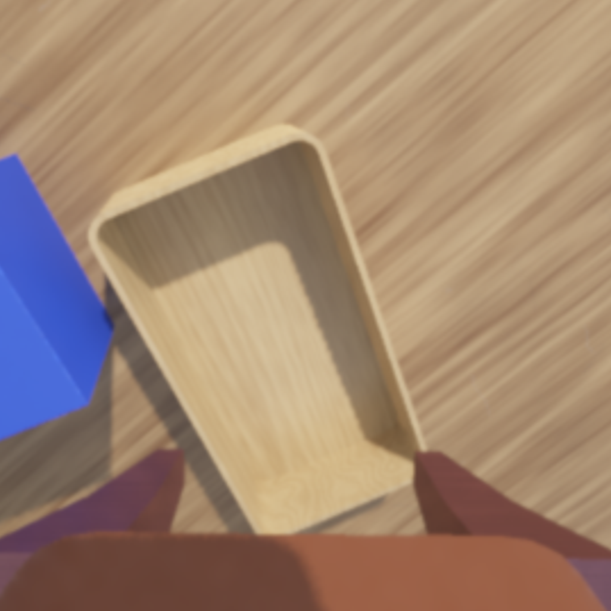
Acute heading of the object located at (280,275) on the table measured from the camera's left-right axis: 70°
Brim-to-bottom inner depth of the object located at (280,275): 36 mm
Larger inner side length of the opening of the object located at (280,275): 157 mm
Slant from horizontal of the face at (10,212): 90°
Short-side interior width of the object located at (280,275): 80 mm
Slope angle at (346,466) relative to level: 90°
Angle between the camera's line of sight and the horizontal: 65°
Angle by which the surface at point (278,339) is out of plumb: 90°
